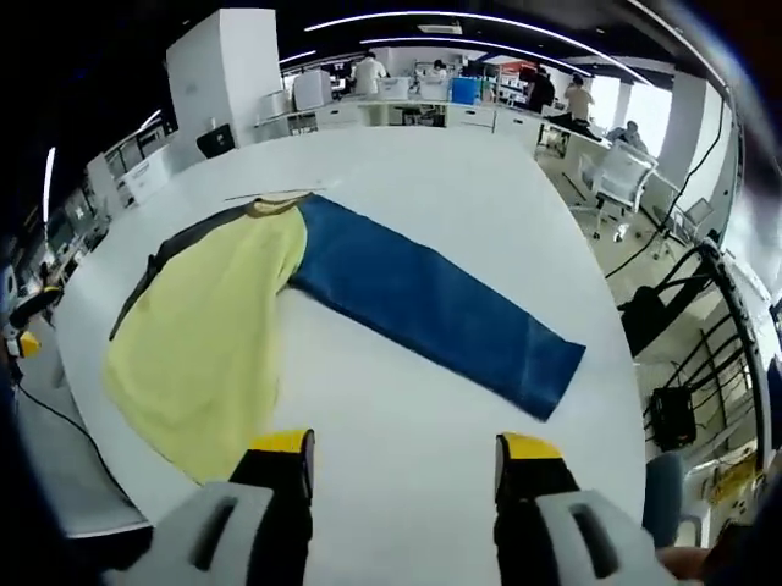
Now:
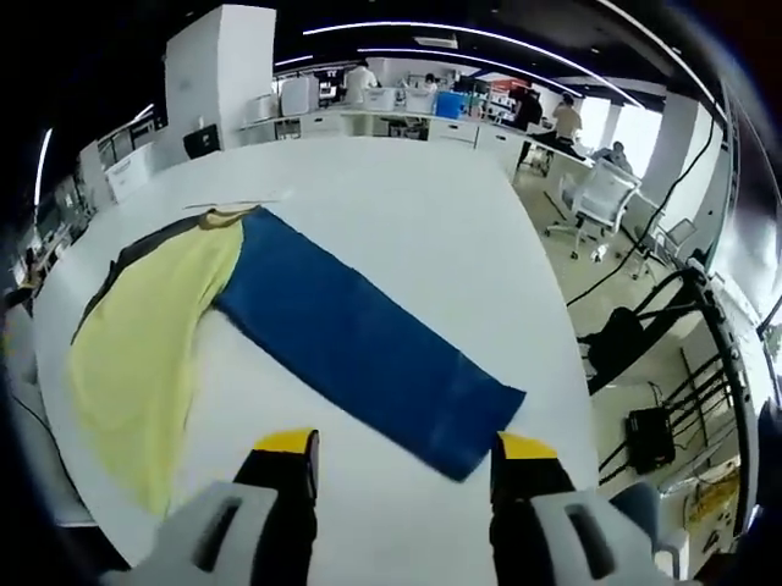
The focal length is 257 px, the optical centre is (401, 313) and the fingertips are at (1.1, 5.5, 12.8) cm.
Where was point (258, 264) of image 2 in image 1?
[330, 244]
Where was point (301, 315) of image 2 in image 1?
[387, 288]
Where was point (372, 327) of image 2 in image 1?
[451, 296]
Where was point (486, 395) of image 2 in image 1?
[554, 351]
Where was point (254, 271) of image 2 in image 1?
[329, 251]
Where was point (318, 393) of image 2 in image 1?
[421, 356]
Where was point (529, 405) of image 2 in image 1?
[587, 359]
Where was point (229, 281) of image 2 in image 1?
[302, 261]
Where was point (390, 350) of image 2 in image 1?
[473, 315]
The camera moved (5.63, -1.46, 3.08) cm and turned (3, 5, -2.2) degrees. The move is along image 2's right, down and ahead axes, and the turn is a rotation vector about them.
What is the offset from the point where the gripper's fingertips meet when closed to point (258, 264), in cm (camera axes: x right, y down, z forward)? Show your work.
Same point in image 1: (330, 244)
Lens distortion: too large to triangulate
Depth by eye: about 26.8 cm
Right of the camera: about -17.0 cm
Down from the camera: about -5.9 cm
From the fingertips = (right, down, depth) - fingertips = (-17.0, -5.9, 26.8) - (1.1, 5.5, 12.8) = (-18.1, -11.4, 14.0) cm
Between the fingers? no
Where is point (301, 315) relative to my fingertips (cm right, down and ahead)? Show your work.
Same point in image 1: (387, 288)
Lens distortion: too large to triangulate
Depth by eye: about 22.6 cm
Right of the camera: about -9.3 cm
Down from the camera: about 0.2 cm
From the fingertips = (right, down, depth) - fingertips = (-9.3, 0.2, 22.6) - (1.1, 5.5, 12.8) = (-10.4, -5.3, 9.8) cm
Between the fingers? no
